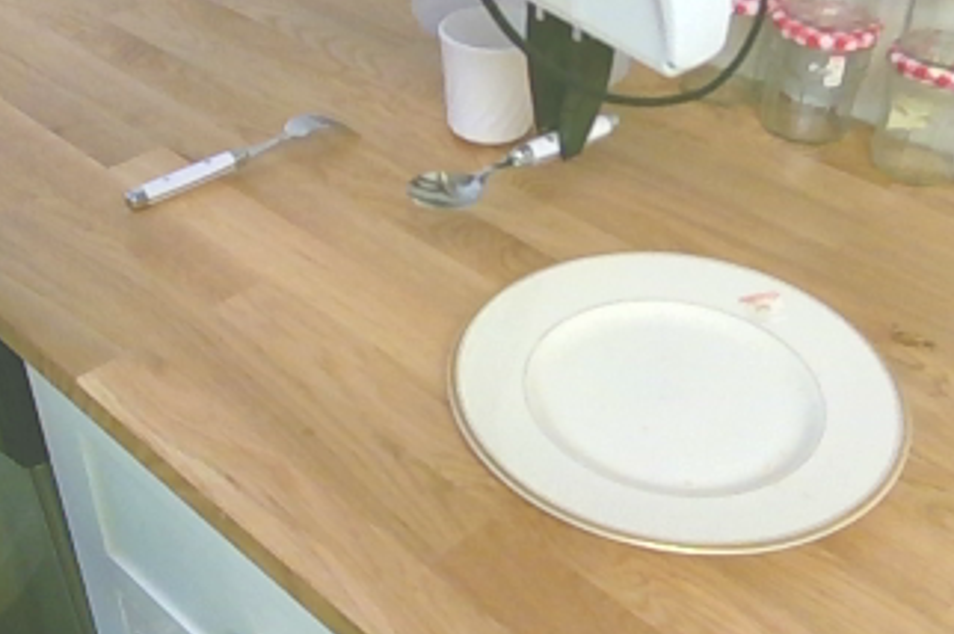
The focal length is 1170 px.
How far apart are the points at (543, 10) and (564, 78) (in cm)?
4.1
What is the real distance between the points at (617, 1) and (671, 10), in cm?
4.2
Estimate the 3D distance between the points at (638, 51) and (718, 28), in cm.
4.2
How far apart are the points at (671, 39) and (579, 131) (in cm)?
13.2
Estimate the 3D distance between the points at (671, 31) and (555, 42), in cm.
11.4
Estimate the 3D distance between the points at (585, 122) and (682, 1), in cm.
14.2
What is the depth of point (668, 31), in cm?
58.9
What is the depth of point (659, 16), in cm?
59.0
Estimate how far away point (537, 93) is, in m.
0.72
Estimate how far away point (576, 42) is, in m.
0.67
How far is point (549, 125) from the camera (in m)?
0.73
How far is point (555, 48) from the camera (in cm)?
69.3
